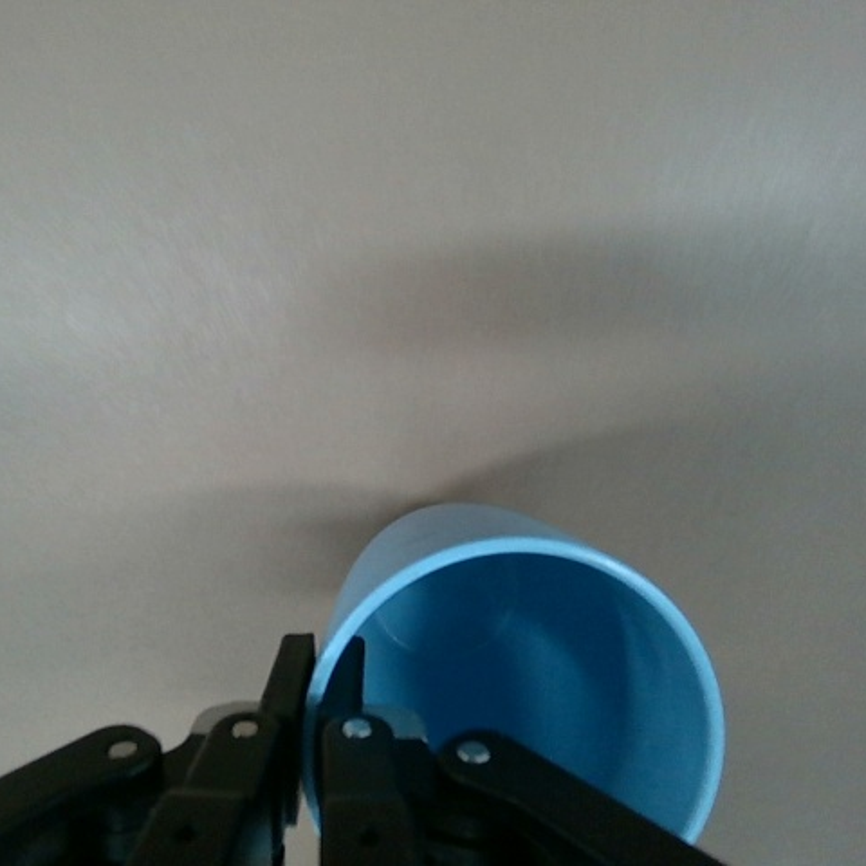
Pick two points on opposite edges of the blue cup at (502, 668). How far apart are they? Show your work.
Real size ≈ 7.5 cm
Endpoints: (318, 661), (714, 678)
Size in the image = √((714 - 318)² + (678 - 661)²) = 396 px
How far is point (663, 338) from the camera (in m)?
0.222
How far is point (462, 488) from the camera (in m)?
0.234
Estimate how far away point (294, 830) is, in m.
0.264
